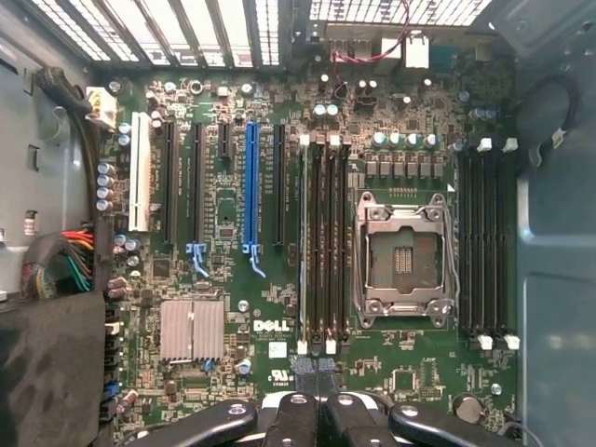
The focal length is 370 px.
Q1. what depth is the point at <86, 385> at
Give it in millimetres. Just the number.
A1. 227

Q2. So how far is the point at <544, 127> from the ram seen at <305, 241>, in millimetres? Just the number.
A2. 192

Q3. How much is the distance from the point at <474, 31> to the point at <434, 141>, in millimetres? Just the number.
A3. 80

